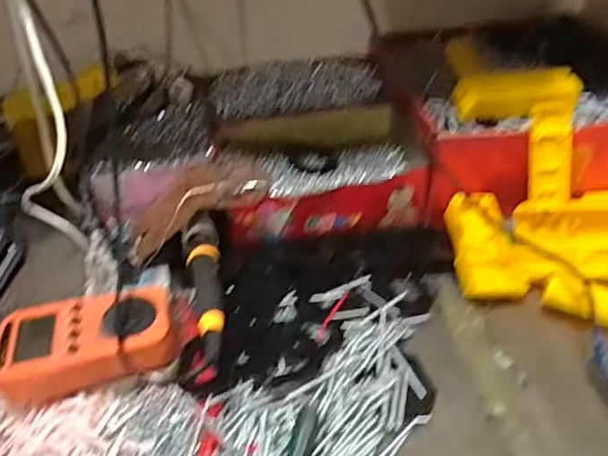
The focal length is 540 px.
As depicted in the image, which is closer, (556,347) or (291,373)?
(291,373)

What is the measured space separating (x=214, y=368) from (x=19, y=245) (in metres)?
0.28

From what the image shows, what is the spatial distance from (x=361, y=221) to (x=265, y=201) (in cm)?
9.9

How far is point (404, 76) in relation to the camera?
65.3 centimetres

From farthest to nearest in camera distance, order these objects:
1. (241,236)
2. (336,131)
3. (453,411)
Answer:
(336,131), (241,236), (453,411)

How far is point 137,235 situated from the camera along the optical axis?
20.10 inches

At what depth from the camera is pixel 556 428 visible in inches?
16.00

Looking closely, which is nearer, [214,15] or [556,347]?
[556,347]

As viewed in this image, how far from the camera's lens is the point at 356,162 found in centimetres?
62.5

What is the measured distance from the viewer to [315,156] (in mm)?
636

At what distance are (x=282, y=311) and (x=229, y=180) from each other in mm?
138

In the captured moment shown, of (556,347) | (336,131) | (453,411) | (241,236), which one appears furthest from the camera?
(336,131)

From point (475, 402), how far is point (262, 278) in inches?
8.21

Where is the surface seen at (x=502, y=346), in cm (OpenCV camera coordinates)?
(16.9, 10.1, 46.4)

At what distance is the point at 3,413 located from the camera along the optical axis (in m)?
0.42

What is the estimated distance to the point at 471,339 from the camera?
46.8 centimetres

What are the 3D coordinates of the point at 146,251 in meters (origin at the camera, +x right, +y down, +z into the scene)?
(-0.148, 0.022, 0.507)

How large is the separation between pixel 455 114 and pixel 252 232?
24.1cm

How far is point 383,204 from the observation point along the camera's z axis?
53.1cm

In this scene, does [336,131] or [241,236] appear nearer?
[241,236]

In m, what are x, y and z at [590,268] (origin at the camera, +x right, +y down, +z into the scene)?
(0.274, 0.039, 0.520)

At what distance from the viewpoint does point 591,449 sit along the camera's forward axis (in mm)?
393

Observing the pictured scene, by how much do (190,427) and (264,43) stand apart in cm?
48.8
